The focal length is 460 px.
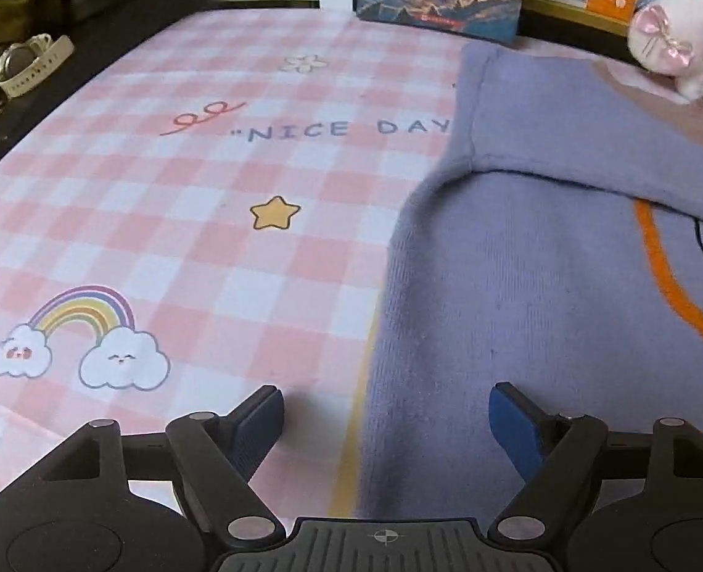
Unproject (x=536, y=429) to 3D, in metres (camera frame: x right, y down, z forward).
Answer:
(0.046, 0.036, 0.105)

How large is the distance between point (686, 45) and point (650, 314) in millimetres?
304

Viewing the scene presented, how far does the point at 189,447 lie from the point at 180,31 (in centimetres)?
48.7

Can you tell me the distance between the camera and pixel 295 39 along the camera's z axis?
385 millimetres

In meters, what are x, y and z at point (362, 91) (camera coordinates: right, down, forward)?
(0.006, -0.139, 0.309)

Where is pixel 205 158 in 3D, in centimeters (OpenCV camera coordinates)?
(-8.9, -7.6, 26.0)

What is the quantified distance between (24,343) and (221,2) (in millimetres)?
513

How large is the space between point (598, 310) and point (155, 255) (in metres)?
0.21

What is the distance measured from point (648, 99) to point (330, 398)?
0.35 meters

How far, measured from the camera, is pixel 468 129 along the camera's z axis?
253 millimetres

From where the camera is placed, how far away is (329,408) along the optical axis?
6.38 inches

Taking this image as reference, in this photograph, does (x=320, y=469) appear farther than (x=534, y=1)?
No

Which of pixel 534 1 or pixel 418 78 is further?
pixel 534 1

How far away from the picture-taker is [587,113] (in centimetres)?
27.0

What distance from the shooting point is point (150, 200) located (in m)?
0.24

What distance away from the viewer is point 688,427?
7.7 cm

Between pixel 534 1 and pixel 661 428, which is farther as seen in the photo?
pixel 534 1

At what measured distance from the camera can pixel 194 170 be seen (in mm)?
254

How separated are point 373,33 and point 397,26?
0.109ft

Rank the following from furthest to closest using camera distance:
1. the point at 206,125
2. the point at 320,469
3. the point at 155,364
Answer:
the point at 206,125 → the point at 155,364 → the point at 320,469

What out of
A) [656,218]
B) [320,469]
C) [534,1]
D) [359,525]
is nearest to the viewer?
[359,525]

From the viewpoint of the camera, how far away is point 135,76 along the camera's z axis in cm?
35.4

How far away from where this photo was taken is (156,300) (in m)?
0.19
